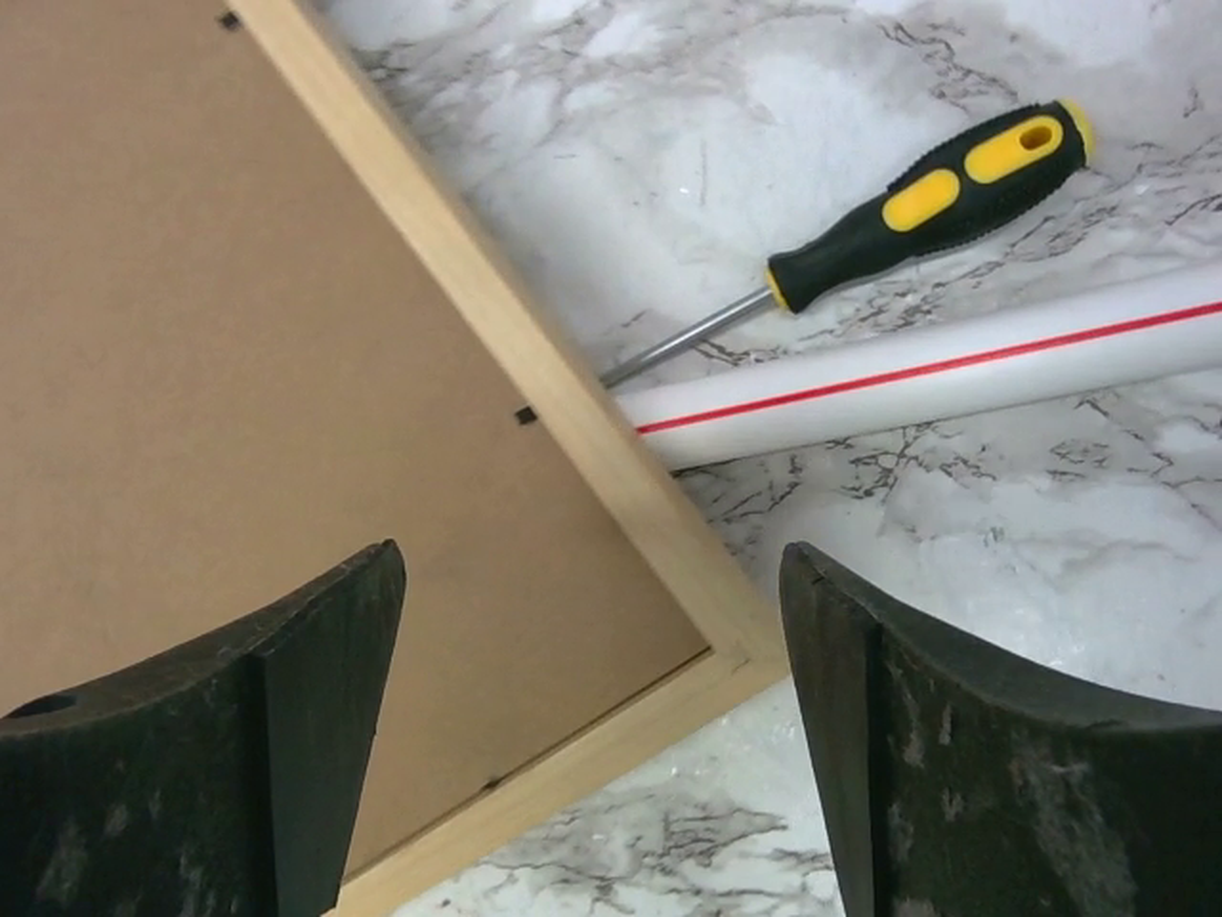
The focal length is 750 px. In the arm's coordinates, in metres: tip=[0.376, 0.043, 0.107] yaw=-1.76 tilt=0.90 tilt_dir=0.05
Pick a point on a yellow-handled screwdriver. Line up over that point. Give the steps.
Yellow-handled screwdriver: at (990, 172)
Going straight down, the gripper lands at: (651, 536)
Offset right in the picture ≈ 0.084 m
Offset up in the picture ≈ 0.091 m
Picture right, in the arm's axes = (cos(yaw), sin(yaw)) = (cos(-1.76), sin(-1.76)) = (-0.188, -0.982)
Picture up, in the arm's axes = (-sin(yaw), cos(yaw)) = (0.982, -0.188)
Move = offset right * picture right + offset up * picture up = 0.084 * (-0.188, -0.982) + 0.091 * (0.982, -0.188) = (0.074, -0.100) m
Target = tip + move = (0.376, 0.043) + (0.074, -0.100) = (0.450, -0.057) m
Distance to move = sqrt(0.074^2 + (-0.100)^2) = 0.124 m
Lined up already (within 0.02 m)? 0.124 >= 0.02, so no
